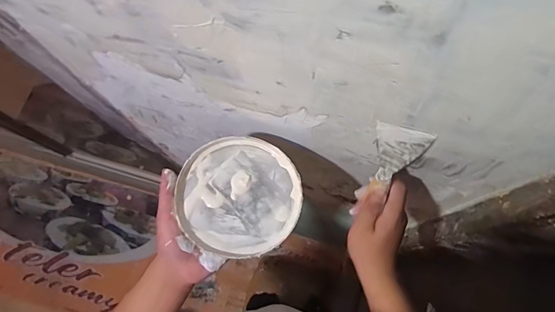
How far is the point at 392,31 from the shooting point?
0.248 metres

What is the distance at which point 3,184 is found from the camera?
76.42 inches

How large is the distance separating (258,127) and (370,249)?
0.696ft

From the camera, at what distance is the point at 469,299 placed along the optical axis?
0.679 m

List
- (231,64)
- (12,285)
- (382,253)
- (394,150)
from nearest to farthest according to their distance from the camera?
1. (231,64)
2. (394,150)
3. (382,253)
4. (12,285)

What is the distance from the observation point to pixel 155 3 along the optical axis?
11.85 inches

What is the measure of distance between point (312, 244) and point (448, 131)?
157.1 centimetres

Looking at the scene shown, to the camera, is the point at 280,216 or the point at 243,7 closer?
the point at 243,7

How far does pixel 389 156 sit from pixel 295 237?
59.27 inches

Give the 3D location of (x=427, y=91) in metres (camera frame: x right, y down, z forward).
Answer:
(0.120, -0.052, 0.302)

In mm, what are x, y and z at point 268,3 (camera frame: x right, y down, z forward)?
(-6, -105, 259)

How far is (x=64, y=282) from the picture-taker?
181.4 centimetres

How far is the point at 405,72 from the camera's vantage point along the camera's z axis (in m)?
0.285

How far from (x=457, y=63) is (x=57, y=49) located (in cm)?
43.7

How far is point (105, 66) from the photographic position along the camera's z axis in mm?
457

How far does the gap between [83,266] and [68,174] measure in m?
0.484

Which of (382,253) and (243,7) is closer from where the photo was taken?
(243,7)

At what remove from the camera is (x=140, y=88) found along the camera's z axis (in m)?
0.498

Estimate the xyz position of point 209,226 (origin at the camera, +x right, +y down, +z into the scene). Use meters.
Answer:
(-0.082, 0.086, 0.456)

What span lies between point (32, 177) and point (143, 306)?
190.8 centimetres

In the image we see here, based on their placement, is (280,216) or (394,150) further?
(280,216)

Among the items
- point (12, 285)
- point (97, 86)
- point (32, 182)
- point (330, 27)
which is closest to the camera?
point (330, 27)

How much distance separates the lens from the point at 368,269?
0.467m
